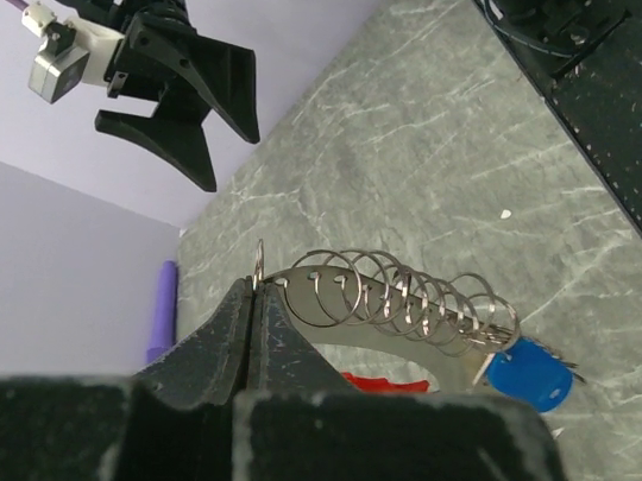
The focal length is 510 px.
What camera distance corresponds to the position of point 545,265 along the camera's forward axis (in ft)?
1.330

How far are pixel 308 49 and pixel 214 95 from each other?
45.4cm

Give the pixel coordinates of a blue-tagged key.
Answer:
(526, 374)

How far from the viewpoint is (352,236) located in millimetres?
602

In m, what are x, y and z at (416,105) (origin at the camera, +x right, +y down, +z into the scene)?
(0.107, -0.154, 0.589)

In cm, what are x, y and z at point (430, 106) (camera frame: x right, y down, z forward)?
(11.9, -14.7, 56.8)

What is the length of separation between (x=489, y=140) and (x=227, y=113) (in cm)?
24.6

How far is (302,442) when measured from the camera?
0.032 meters

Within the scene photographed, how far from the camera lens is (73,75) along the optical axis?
1.311ft

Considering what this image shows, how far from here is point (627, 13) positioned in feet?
1.352

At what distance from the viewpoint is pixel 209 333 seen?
0.333ft

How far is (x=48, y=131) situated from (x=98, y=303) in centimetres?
31.2

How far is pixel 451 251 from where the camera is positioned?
48.0cm

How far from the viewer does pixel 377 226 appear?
1.882 feet

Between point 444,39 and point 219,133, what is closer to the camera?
point 444,39

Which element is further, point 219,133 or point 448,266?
point 219,133

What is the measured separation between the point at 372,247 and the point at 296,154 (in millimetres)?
264

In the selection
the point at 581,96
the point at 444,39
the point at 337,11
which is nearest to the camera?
the point at 581,96
